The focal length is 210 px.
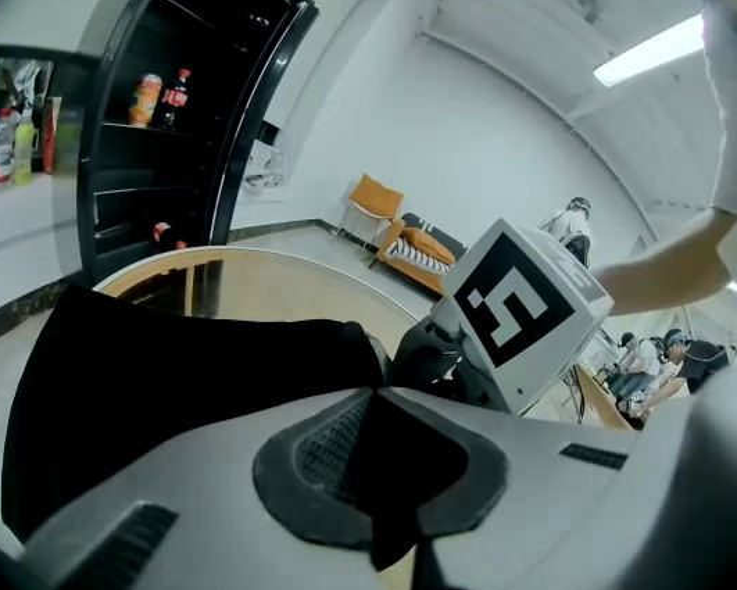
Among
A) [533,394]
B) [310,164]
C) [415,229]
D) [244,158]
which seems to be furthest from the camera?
[415,229]

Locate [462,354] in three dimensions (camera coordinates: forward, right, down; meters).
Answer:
(0.134, 0.064, 0.041)

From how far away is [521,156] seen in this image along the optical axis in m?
1.800

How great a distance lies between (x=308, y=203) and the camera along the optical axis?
6.124ft

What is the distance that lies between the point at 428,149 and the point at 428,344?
2.482m

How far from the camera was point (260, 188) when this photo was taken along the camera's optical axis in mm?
1059

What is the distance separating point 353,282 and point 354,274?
1.224 meters

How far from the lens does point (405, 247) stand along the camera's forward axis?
186.7 cm

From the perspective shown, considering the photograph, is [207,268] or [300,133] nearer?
[207,268]

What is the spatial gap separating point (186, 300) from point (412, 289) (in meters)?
1.904

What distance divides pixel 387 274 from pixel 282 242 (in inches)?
40.95

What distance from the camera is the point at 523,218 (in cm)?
208.0

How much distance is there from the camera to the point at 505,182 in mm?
1957

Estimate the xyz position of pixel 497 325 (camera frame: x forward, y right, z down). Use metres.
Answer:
(0.096, 0.065, 0.016)

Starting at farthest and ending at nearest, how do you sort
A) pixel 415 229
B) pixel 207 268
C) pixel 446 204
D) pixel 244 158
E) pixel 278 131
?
pixel 446 204, pixel 415 229, pixel 278 131, pixel 244 158, pixel 207 268

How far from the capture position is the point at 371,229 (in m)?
2.383

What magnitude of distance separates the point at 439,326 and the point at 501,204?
2669mm

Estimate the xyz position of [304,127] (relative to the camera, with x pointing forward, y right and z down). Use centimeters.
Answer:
(118.7, -45.3, -117.1)

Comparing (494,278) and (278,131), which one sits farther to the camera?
(278,131)

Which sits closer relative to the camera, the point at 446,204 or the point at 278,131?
the point at 278,131

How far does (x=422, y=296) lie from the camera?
2.034 metres

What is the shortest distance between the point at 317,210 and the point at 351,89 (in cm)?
122.1

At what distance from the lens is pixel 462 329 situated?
0.407 feet
